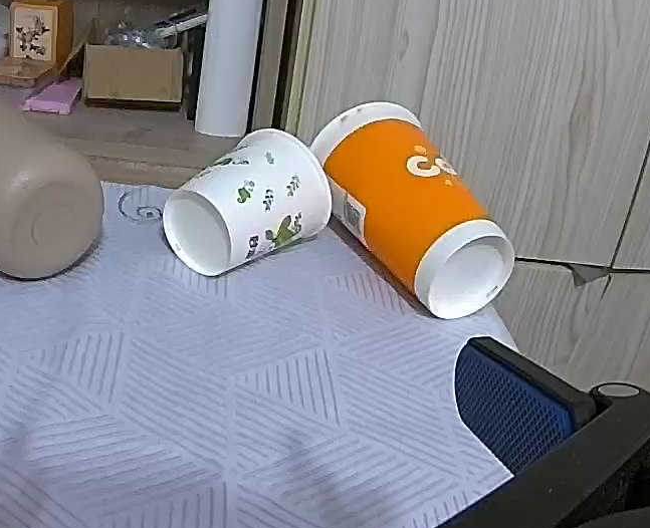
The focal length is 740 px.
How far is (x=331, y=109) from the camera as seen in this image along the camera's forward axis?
70.2 centimetres

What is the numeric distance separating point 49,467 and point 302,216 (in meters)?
0.216

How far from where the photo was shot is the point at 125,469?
0.926 ft

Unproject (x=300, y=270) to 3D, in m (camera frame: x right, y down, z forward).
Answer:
(-0.014, 0.004, 0.449)

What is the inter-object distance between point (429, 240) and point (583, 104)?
403 millimetres

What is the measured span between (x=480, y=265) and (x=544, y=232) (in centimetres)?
40.4

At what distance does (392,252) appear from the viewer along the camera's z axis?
432 millimetres

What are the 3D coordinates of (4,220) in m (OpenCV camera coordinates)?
(-0.158, -0.020, 0.347)

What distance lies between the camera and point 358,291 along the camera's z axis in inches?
17.17

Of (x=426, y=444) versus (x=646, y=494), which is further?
(x=426, y=444)

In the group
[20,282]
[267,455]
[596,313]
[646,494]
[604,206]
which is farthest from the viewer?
[596,313]

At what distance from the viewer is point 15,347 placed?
1.080ft

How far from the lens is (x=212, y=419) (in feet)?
1.047

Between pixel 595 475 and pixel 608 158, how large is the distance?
74.6 cm

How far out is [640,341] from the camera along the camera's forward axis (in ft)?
2.950

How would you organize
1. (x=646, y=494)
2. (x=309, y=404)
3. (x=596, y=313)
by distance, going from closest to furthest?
(x=646, y=494), (x=309, y=404), (x=596, y=313)

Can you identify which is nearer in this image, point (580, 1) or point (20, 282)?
point (20, 282)

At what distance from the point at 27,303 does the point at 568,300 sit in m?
0.653

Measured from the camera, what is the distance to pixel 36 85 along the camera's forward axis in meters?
0.816

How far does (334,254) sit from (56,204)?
0.182 meters

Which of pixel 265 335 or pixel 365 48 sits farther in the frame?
pixel 365 48

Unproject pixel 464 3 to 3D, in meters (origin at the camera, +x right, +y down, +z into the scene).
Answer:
(0.135, -0.238, 0.661)

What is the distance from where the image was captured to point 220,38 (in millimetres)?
782
